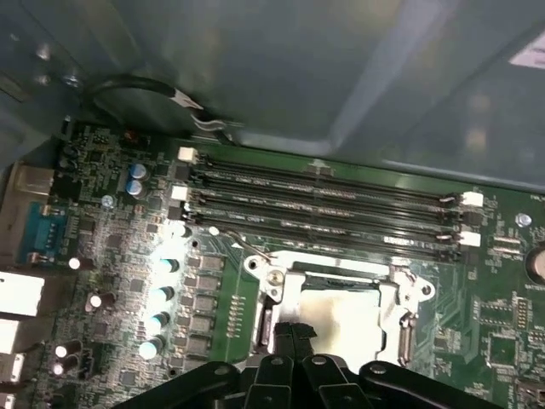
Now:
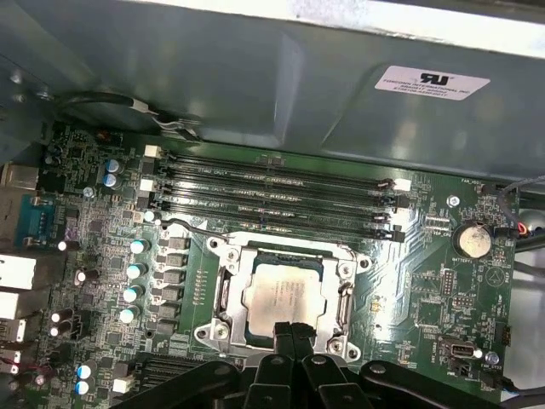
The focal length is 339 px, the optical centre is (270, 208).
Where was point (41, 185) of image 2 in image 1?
[55, 189]
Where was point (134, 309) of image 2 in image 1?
[156, 342]
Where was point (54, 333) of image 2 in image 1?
[58, 371]
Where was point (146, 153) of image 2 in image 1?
[181, 156]
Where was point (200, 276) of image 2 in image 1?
[236, 303]
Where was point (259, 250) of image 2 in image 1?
[306, 274]
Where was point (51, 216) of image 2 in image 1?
[62, 228]
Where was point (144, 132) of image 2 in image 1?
[174, 135]
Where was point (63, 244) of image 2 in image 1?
[76, 261]
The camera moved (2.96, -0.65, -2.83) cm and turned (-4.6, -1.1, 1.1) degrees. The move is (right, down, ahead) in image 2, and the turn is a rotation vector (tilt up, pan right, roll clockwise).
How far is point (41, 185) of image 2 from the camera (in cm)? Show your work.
In image 1: (55, 189)
Lens distortion: small
With the camera's turn undone = (55, 189) rotated by (4.6, 1.1, -1.1) degrees = (62, 166)
Parallax in x = 62 - 41 = 21 px
Pixels from centre = 62 - 270 = -208 px
Depth = (focal length · move right - pixels from centre · move ahead) / parallax = (339 · 2.96 - (-208) · (-2.83)) / 21 = (1003.44 - 588.64) / 21 = 414.8 / 21 = 19.8 cm
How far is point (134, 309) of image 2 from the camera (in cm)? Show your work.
In image 1: (156, 342)
Lens distortion: small
With the camera's turn undone = (156, 342) rotated by (4.6, 1.1, -1.1) degrees = (168, 313)
Parallax in x = 168 - 134 = 34 px
Pixels from centre = 168 - 270 = -102 px
Depth = (focal length · move right - pixels from centre · move ahead) / parallax = (339 · 2.96 - (-102) · (-2.83)) / 34 = (1003.44 - 288.66) / 34 = 714.78 / 34 = 21.0 cm
